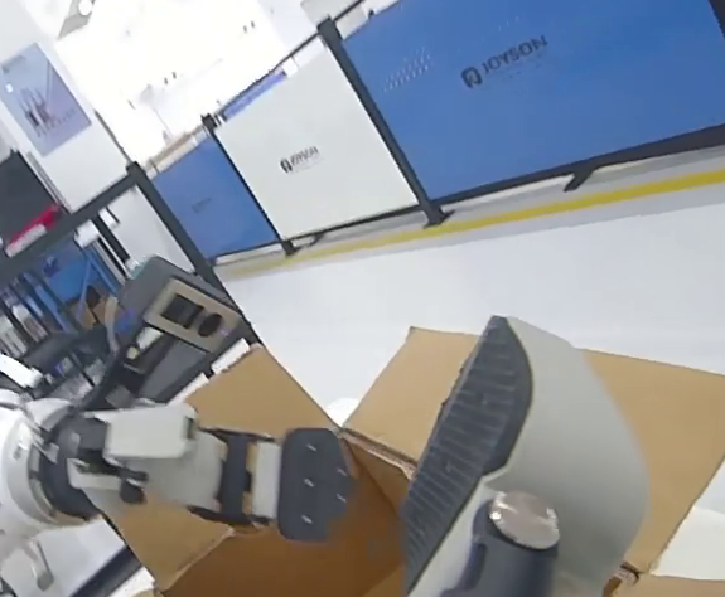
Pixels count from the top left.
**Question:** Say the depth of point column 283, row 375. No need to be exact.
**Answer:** about 60 cm

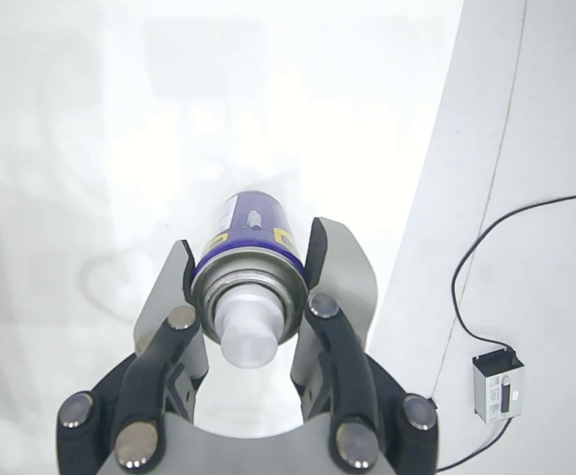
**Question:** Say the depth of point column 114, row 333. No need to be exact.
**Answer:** about 22 cm

